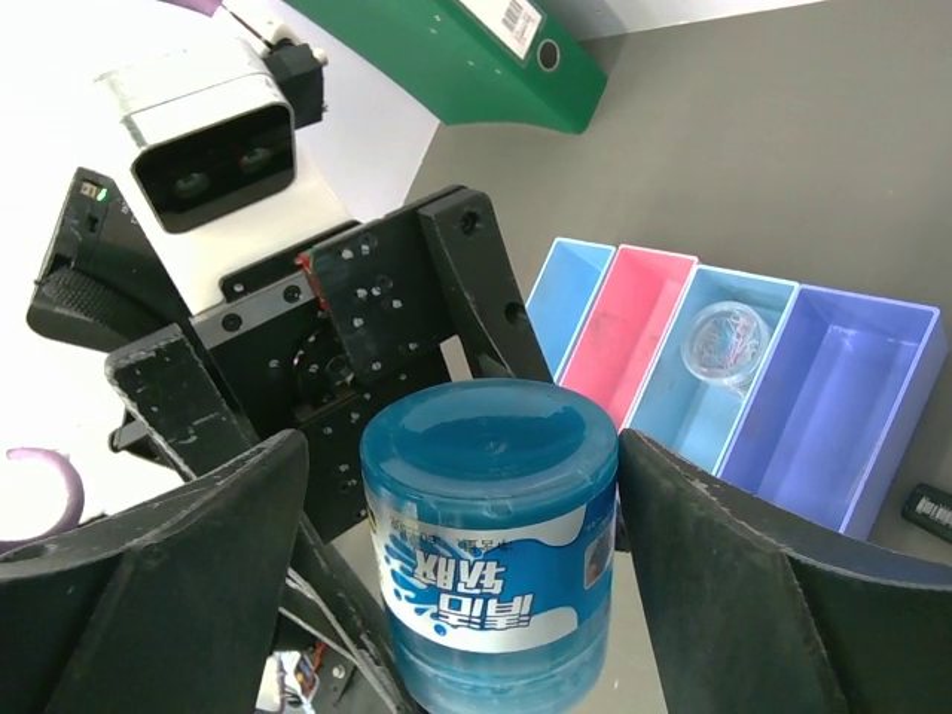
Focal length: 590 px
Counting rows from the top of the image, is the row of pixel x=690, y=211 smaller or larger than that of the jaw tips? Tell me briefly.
The row number is smaller for pixel x=690, y=211.

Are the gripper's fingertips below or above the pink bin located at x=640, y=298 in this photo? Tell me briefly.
The gripper's fingertips appear below the pink bin located at x=640, y=298 in the photo.

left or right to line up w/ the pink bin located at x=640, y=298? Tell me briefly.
Should be right.

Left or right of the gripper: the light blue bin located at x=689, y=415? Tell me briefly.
Right.

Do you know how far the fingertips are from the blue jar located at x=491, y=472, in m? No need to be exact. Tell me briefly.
About 0.03m from the blue jar located at x=491, y=472.

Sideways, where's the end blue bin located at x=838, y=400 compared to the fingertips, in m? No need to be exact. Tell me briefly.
0.25m to the right.

